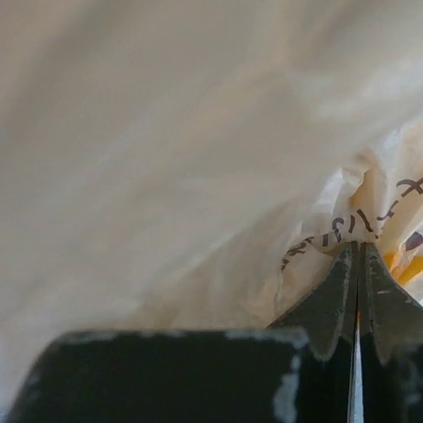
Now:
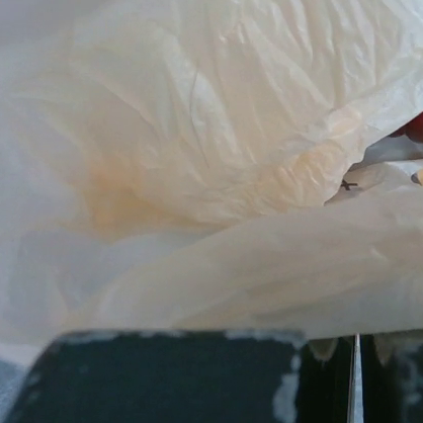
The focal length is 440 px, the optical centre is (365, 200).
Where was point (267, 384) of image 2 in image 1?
on the gripper
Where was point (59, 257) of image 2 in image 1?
out of view
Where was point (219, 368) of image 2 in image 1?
on the gripper
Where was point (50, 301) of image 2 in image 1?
out of view
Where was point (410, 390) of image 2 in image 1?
on the gripper
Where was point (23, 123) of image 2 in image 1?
out of view
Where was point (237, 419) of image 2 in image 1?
on the gripper
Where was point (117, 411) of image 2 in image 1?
on the gripper
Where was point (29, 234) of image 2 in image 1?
out of view
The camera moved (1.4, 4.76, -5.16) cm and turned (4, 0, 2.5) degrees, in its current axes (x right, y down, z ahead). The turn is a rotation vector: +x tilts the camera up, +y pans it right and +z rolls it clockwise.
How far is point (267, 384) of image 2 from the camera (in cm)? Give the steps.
Match in image 1: it moves with the camera, so can't triangulate
Estimated depth ≈ 3.1 cm
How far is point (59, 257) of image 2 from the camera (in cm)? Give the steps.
Match in image 1: out of view, so can't triangulate
Estimated depth ≈ 12.9 cm
